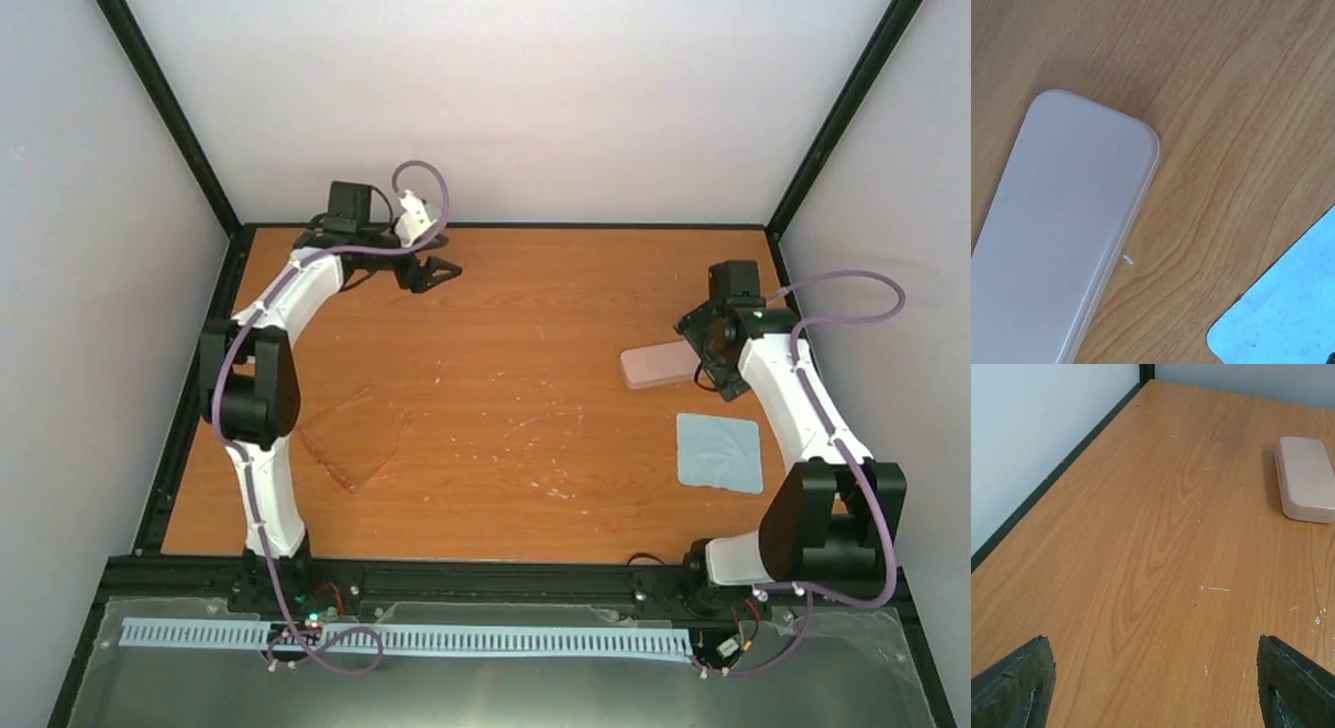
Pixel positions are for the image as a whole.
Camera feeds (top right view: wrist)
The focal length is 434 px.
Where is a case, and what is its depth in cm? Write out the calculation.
Location: (1054, 243)
Edges: (983, 225), (1109, 276)
Span in the image = √((1109 - 983)² + (276 - 225)²) = 136 px
Actual span ≈ 7.1 cm
Distance = focal length · actual span / span in the image = 434 · 7.1 / 136 = 22.7 cm
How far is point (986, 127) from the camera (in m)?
0.260
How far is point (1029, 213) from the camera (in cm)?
22.0
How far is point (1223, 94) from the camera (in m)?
0.220
